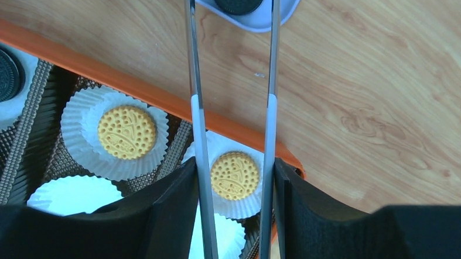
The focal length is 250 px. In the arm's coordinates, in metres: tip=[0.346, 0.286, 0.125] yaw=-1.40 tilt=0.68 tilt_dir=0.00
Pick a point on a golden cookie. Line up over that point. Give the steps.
Golden cookie: at (126, 127)
Going straight down, the gripper lands at: (230, 143)
Offset right in the picture: about -0.087 m
Offset up in the picture: about 0.008 m
Picture right, in the arm's axes = (cos(yaw), sin(yaw)) = (cos(-1.40), sin(-1.40)) = (0.170, -0.985)
Picture up, in the arm's axes = (-sin(yaw), cos(yaw)) = (0.985, 0.170)
Move = offset right * picture right + offset up * picture up = -0.087 * (0.170, -0.985) + 0.008 * (0.985, 0.170) = (-0.007, 0.087) m
New position = tip + move = (0.346, 0.286) + (-0.007, 0.087) = (0.339, 0.373) m
Length of the move = sqrt((-0.007)^2 + 0.087^2) = 0.087 m
Lined up already (within 0.02 m)? 0.087 >= 0.02, so no
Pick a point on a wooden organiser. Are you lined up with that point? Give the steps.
Wooden organiser: at (17, 37)
Going straight down, the gripper lands at: (230, 143)
Offset right in the picture: about -0.141 m
Offset up in the picture: about 0.076 m
Picture right, in the arm's axes = (cos(yaw), sin(yaw)) = (cos(-1.40), sin(-1.40)) = (0.170, -0.985)
Picture up, in the arm's axes = (-sin(yaw), cos(yaw)) = (0.985, 0.170)
Move = offset right * picture right + offset up * picture up = -0.141 * (0.170, -0.985) + 0.076 * (0.985, 0.170) = (0.051, 0.152) m
New position = tip + move = (0.346, 0.286) + (0.051, 0.152) = (0.397, 0.438) m
Length of the move = sqrt(0.051^2 + 0.152^2) = 0.160 m
Lined up (within 0.02 m)? 0.160 >= 0.02, so no
